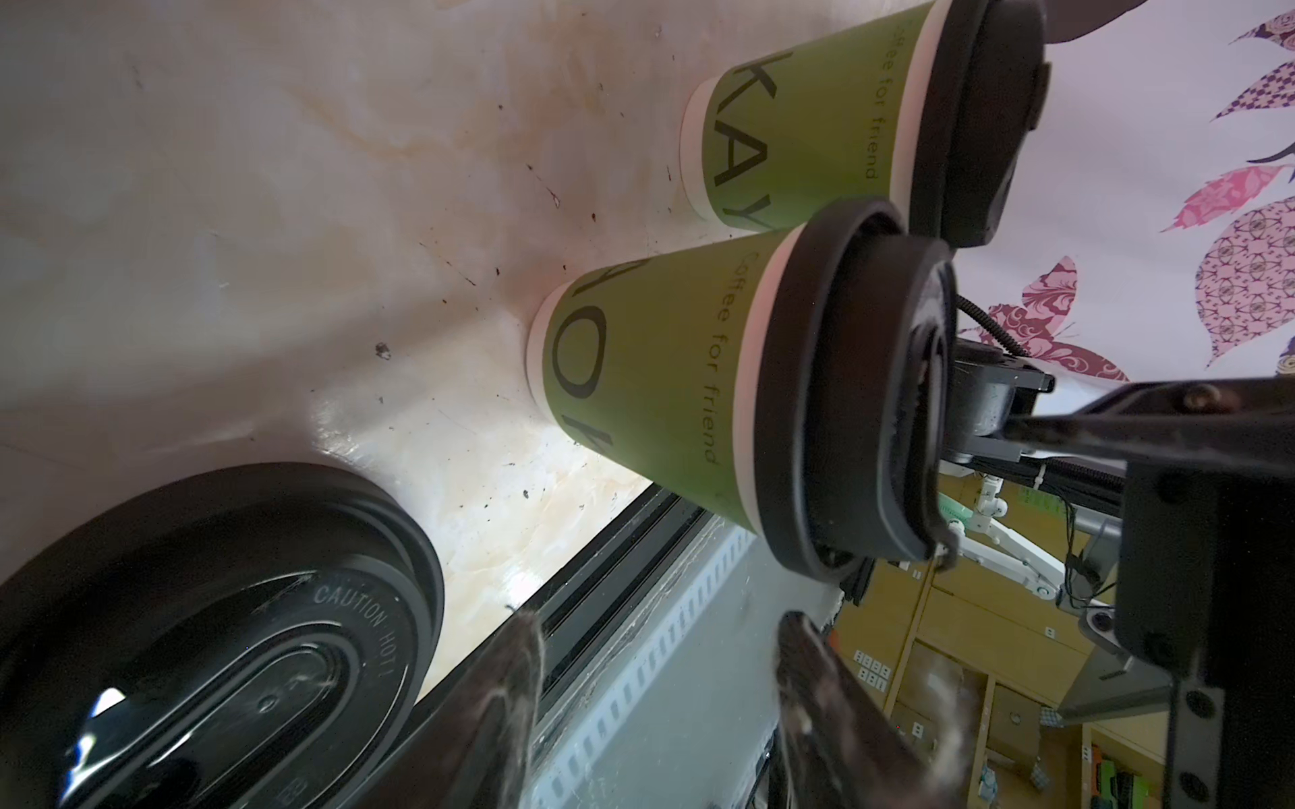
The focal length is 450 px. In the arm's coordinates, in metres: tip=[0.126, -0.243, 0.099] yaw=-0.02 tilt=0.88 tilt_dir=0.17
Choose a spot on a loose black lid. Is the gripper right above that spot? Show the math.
Loose black lid: at (210, 631)
Where the gripper would land: (434, 490)
Offset right in the picture ~ -0.057 m
Offset up in the picture ~ 0.007 m, after correcting for the viewing angle (in raw pixels, the point is below the landing spot)
Picture right, in the arm's axes = (cos(yaw), sin(yaw)) = (cos(-0.02), sin(-0.02)) = (1.000, -0.020)
Picture up, in the arm's axes = (-sin(yaw), cos(yaw)) = (0.020, 1.000)
Move = offset right * picture right + offset up * picture up = -0.057 * (1.000, -0.020) + 0.007 * (0.020, 1.000) = (-0.057, 0.008) m
Goal = tip + move = (0.126, -0.243) + (-0.057, 0.008) = (0.069, -0.235) m
Length of the move = sqrt((-0.057)**2 + 0.008**2) = 0.058 m
Lined up (within 0.02 m)? 0.058 >= 0.02, so no
